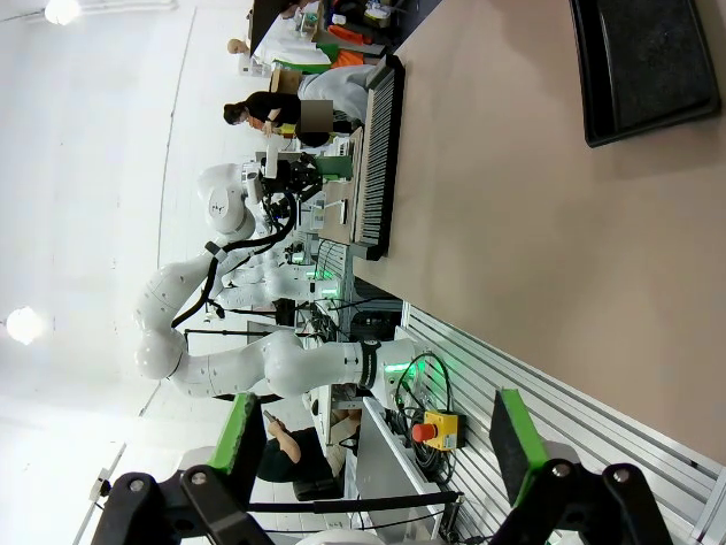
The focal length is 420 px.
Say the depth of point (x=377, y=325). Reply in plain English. Point (x=377, y=325) is at a depth of 239.0 centimeters.
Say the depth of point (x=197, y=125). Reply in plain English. Point (x=197, y=125) is at a depth of 460.3 centimeters.
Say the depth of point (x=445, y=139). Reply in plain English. Point (x=445, y=139) is at a depth of 65.7 centimeters.
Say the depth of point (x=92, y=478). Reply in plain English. Point (x=92, y=478) is at a depth of 284.9 centimeters.
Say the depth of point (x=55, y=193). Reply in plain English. Point (x=55, y=193) is at a depth of 430.2 centimeters.
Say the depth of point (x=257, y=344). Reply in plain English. Point (x=257, y=344) is at a depth of 102.4 centimeters.
